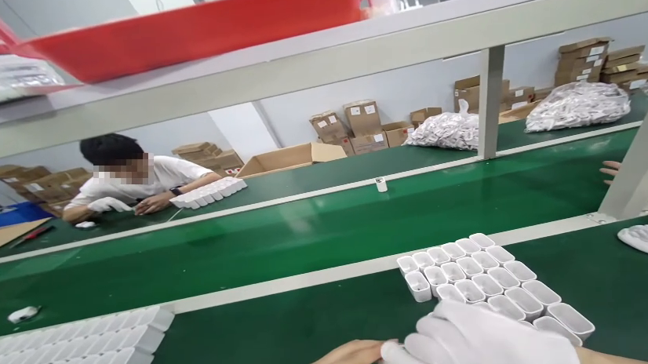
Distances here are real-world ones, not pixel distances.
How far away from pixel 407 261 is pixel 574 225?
1.081 ft

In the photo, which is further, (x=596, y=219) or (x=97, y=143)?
(x=97, y=143)

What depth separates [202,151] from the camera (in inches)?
172.49

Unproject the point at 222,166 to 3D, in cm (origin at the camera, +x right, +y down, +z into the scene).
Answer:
(-161.5, -31.4, 448.0)

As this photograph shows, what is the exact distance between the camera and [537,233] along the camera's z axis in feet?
1.291

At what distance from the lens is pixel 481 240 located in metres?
0.384

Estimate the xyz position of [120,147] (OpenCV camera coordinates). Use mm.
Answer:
(-779, -168, 1134)

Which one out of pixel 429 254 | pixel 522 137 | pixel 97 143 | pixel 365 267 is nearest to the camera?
pixel 429 254

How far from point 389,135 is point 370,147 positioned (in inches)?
16.39

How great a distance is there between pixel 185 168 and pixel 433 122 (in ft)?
3.874

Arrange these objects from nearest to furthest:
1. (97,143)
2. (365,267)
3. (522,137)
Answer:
(365,267) < (522,137) < (97,143)

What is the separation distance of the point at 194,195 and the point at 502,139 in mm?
1237

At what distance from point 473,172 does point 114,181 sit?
1.469m

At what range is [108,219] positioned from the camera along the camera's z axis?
139.0 centimetres

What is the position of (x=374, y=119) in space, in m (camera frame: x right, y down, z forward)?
(0.659, -1.026, 3.254)

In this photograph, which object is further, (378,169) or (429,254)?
(378,169)

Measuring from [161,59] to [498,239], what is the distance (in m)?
0.558

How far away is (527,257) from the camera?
0.350 meters

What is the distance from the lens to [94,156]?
1108 mm

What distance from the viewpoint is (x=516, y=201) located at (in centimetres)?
55.4

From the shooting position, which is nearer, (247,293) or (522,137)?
(247,293)

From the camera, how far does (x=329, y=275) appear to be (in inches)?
17.44

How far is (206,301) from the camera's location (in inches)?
19.16
